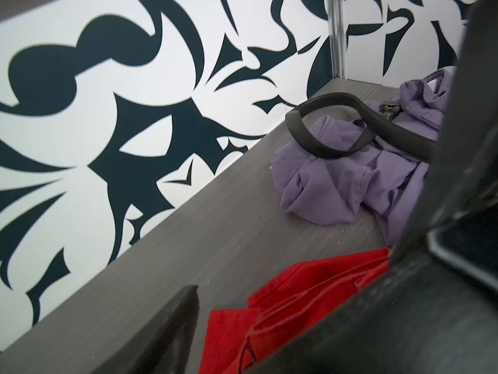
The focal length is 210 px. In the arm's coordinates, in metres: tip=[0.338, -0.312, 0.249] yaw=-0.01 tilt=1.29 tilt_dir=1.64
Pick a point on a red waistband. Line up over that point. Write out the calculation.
Red waistband: at (280, 311)
Where the gripper would land: (329, 370)
Gap right in the image ~ 0.006 m (measured in the arm's xy plane; from this camera angle, the point appears left of the landing spot)
Gap up in the image ~ -0.010 m (measured in the arm's xy plane; from this camera angle, the point appears above the landing spot)
Image right, in the arm's axes = (cos(yaw), sin(yaw)) = (cos(-0.01), sin(-0.01)) = (1.000, -0.010)
Image up, in the arm's axes = (-sin(yaw), cos(yaw)) = (0.010, 1.000)
Move = gap right * image right + gap up * image up = 0.006 * (1.000, -0.010) + (-0.010) * (0.010, 1.000) = (0.006, -0.010) m
Target = tip + move = (0.338, -0.312) + (0.006, -0.010) = (0.344, -0.322) m
Distance to move = sqrt(0.006**2 + (-0.010)**2) = 0.012 m
Lined up before moving (within 0.02 m)? 0.012 < 0.02, so yes
